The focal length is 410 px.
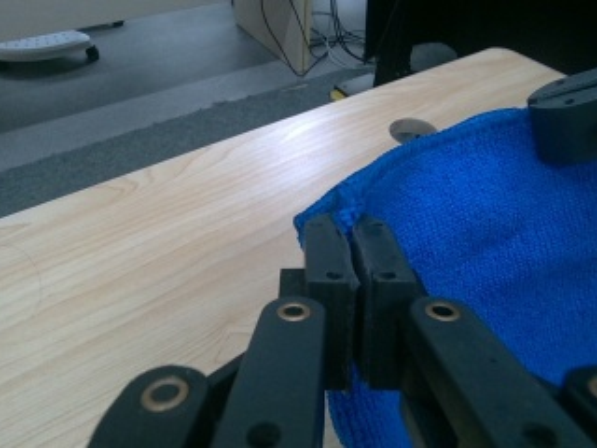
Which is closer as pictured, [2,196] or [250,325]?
[250,325]

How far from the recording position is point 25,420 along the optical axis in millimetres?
210

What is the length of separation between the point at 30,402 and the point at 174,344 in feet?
0.255

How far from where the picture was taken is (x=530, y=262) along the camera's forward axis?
134mm

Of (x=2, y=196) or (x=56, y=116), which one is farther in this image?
(x=56, y=116)

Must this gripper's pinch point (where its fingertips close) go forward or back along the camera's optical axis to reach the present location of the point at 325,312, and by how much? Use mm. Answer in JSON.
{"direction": "back", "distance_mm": 43}

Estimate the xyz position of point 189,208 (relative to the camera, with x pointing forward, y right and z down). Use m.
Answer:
(0.316, -0.085, -0.012)

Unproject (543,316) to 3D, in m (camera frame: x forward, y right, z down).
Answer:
(0.148, 0.091, 0.034)

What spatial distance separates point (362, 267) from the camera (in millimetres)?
83

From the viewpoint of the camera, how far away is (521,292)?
140 millimetres

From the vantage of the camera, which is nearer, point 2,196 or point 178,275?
point 178,275

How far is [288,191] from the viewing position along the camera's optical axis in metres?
0.333

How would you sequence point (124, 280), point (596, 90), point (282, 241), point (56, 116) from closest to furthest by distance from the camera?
1. point (596, 90)
2. point (124, 280)
3. point (282, 241)
4. point (56, 116)

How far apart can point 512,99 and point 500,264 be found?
387 millimetres

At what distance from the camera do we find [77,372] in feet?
0.745

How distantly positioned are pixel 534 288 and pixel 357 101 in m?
0.327

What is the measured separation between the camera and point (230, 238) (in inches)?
11.70

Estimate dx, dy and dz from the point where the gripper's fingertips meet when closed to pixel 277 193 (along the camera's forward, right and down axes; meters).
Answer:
(0.217, -0.028, -0.033)

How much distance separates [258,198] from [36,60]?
1621 millimetres

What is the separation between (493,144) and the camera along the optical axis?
14.2 cm

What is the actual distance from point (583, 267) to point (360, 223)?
0.340ft

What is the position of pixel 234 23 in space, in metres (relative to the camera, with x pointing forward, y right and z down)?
(1.917, -0.305, -0.953)

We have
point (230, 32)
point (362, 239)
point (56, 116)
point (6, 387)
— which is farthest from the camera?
point (230, 32)

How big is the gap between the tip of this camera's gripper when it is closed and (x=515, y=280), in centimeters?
6.8

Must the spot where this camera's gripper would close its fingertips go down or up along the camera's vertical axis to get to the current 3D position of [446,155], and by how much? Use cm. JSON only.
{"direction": "up", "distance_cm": 2.9}

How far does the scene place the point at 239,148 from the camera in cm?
36.8

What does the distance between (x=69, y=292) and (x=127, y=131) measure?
1189mm
